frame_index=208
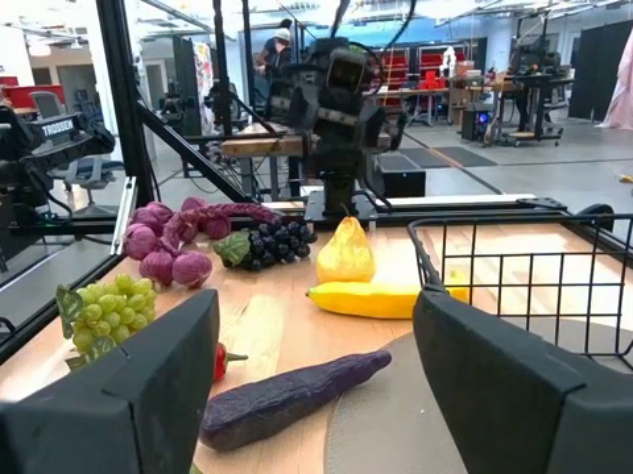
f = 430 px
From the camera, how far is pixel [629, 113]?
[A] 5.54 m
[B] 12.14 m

A

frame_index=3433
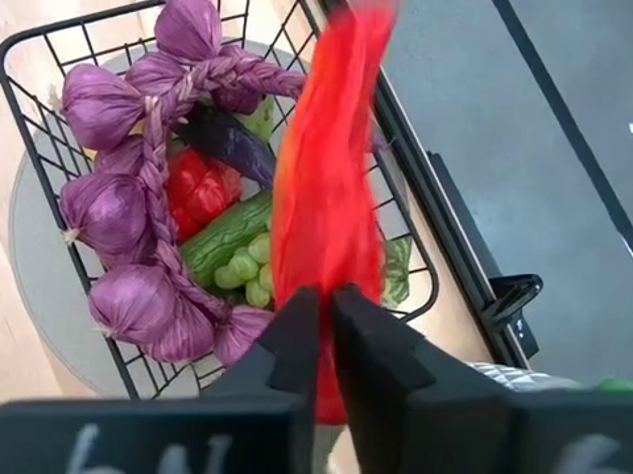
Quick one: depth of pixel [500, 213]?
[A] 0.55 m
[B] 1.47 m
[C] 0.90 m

B

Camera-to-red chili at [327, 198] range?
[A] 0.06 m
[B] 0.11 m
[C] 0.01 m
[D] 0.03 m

B

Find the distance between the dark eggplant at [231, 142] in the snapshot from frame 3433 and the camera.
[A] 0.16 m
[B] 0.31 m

B

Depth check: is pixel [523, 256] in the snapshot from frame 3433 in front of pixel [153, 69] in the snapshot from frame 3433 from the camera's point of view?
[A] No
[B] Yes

A

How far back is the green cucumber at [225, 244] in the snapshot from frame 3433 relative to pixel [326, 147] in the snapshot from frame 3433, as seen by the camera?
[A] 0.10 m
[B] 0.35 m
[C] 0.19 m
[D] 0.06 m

C

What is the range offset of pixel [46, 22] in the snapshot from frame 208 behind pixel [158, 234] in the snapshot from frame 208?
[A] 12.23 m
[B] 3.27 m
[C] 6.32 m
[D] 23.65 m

B

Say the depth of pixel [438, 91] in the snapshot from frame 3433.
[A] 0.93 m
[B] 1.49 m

B

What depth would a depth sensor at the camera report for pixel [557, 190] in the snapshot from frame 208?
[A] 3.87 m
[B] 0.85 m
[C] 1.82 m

A

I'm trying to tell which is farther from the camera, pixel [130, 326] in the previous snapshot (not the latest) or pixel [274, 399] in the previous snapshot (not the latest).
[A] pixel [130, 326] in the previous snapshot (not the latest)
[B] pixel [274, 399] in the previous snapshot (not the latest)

A

